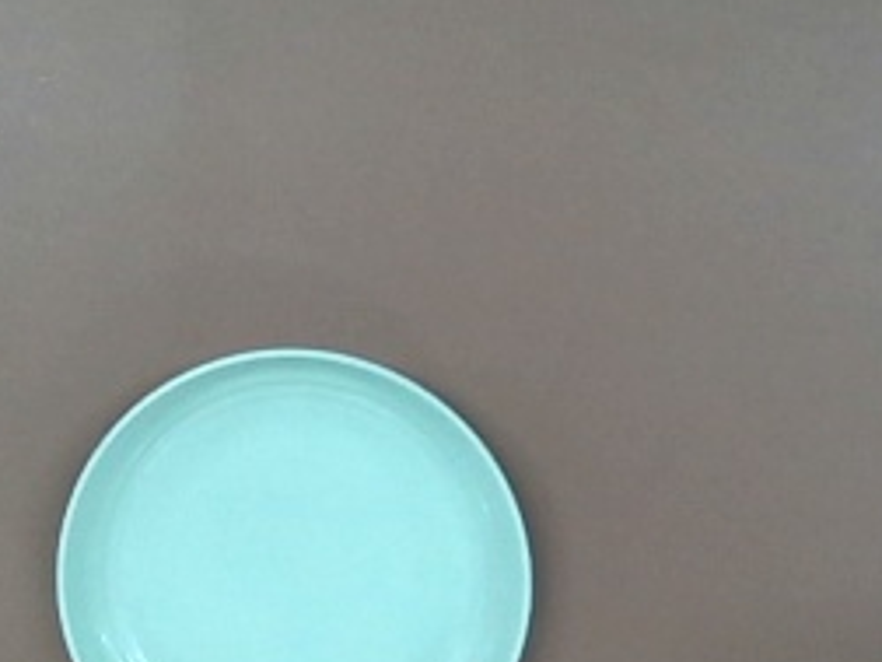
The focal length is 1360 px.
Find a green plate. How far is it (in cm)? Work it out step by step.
Location: (295, 579)
Opposite edges: (57, 583), (533, 583)
Span in the image = 533 - 57 = 476 px
Actual span ≈ 20.0 cm
Depth = focal length * actual span / span in the image = 1360 * 20.0 / 476 = 57.1 cm
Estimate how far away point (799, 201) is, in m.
0.559
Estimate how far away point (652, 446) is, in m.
0.578
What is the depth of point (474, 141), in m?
0.560
